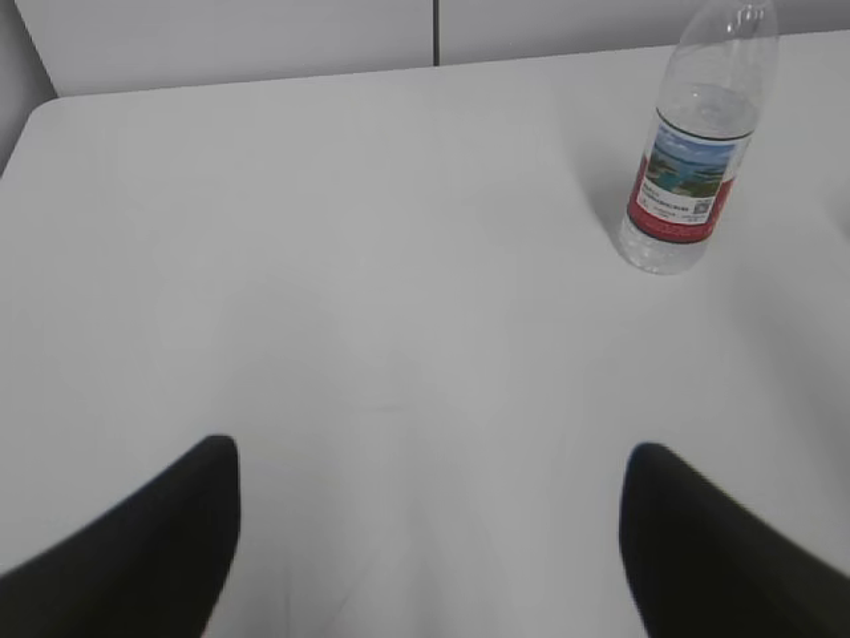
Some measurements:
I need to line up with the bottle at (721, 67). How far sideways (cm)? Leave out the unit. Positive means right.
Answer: 16.8
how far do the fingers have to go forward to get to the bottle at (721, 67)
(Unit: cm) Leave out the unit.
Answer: 30.5
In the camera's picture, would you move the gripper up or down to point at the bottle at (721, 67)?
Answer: up
